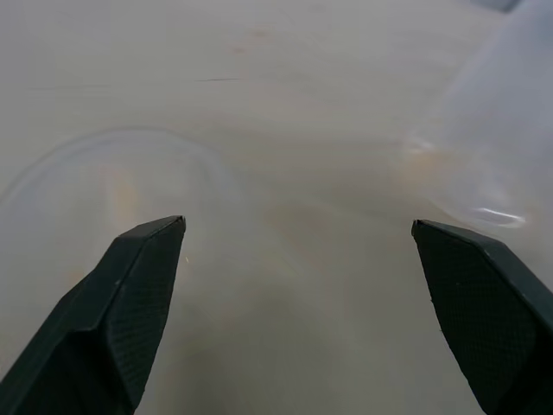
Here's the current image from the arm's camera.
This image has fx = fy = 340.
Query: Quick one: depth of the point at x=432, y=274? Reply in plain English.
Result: The point at x=432, y=274 has a depth from the camera of 9.1 cm.
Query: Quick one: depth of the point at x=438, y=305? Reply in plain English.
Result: The point at x=438, y=305 has a depth from the camera of 8.6 cm.
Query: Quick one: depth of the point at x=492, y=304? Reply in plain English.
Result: The point at x=492, y=304 has a depth from the camera of 6.6 cm.
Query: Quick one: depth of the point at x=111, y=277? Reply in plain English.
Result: The point at x=111, y=277 has a depth from the camera of 6.3 cm.
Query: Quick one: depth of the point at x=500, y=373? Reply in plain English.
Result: The point at x=500, y=373 has a depth from the camera of 6.3 cm.
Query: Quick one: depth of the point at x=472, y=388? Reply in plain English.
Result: The point at x=472, y=388 has a depth from the camera of 7.1 cm.
